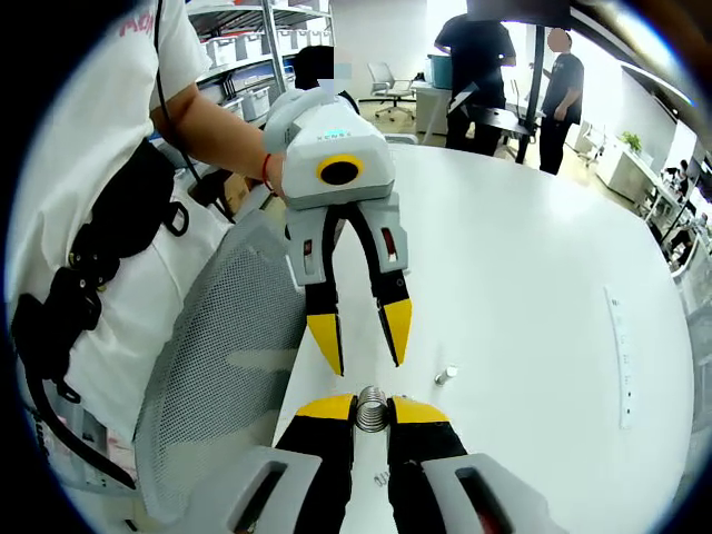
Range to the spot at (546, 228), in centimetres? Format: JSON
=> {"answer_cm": 40.0}
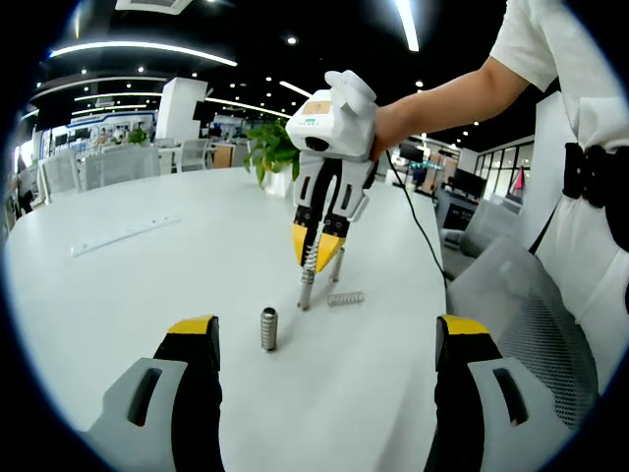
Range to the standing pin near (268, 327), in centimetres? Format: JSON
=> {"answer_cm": 17.1}
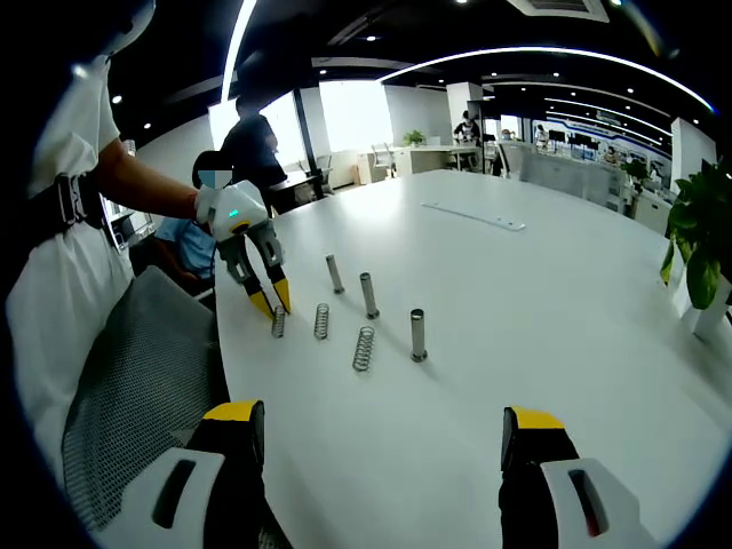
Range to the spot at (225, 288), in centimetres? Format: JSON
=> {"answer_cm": 42.0}
